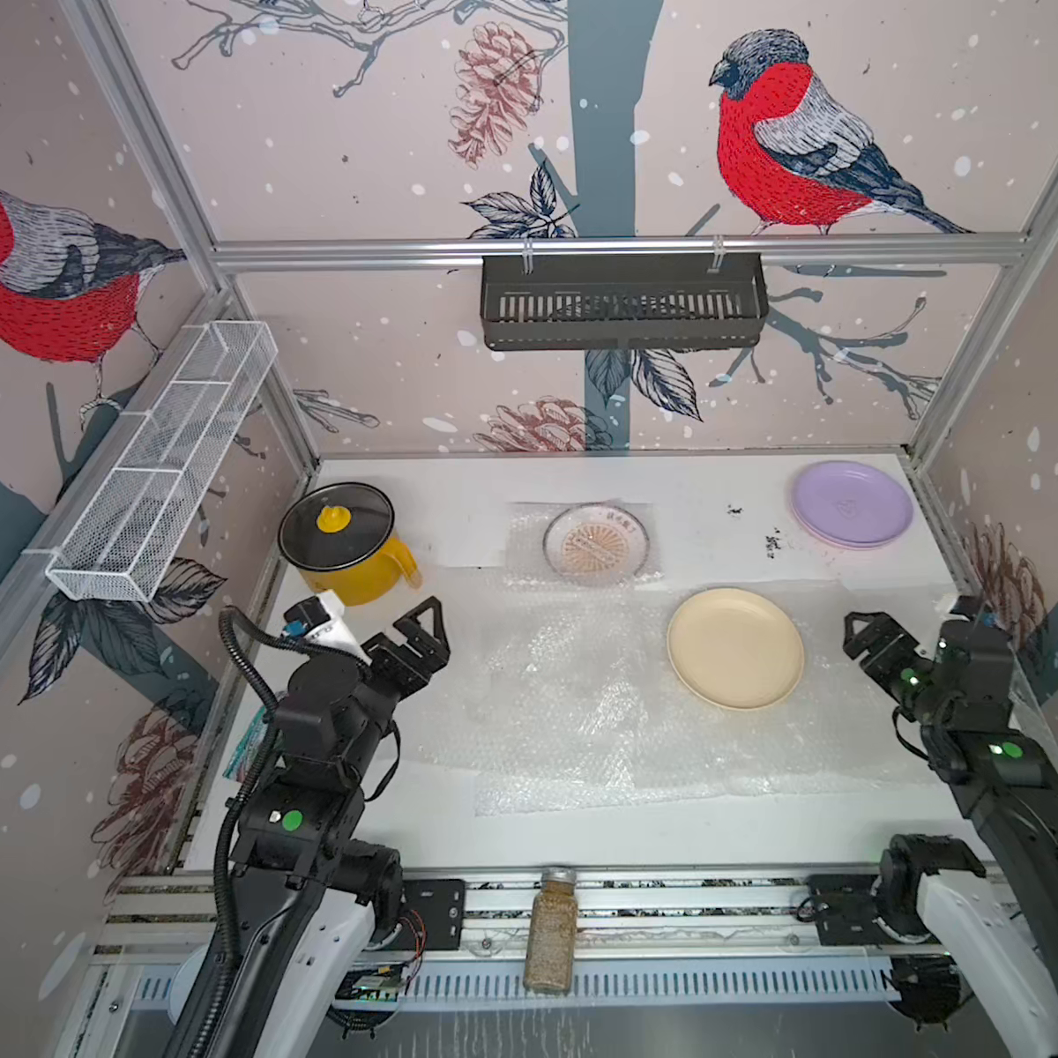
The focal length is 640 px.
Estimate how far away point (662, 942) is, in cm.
73.3
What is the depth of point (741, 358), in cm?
112.9
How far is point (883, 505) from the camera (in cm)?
113.7
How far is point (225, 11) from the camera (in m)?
0.745
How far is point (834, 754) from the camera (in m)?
0.847
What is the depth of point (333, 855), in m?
0.534
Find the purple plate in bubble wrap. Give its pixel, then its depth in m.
(846, 504), 1.139 m
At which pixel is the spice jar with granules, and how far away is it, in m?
(549, 938), 0.691 m
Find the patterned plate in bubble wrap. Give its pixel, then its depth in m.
(583, 544), 1.090 m
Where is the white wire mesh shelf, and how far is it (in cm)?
(123, 538), 71.8 cm
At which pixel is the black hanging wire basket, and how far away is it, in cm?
(555, 308), 108.0 cm
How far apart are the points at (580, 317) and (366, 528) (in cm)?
48.6
